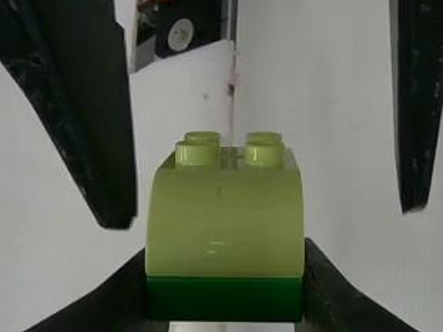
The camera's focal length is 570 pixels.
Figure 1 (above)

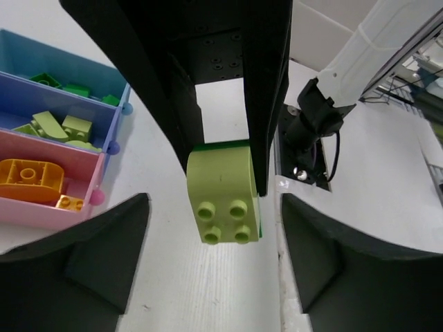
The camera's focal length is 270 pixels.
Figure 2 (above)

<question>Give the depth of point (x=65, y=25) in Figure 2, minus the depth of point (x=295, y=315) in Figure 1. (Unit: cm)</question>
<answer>37.4 cm</answer>
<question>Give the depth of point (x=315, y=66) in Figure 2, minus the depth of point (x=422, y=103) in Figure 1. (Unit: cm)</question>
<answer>64.4 cm</answer>
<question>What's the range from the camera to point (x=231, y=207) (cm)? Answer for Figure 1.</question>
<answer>11.5 cm</answer>
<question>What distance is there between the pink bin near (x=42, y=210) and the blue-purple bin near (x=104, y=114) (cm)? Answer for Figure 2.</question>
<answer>14.6 cm</answer>
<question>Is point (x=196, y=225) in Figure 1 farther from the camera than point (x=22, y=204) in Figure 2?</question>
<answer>no</answer>
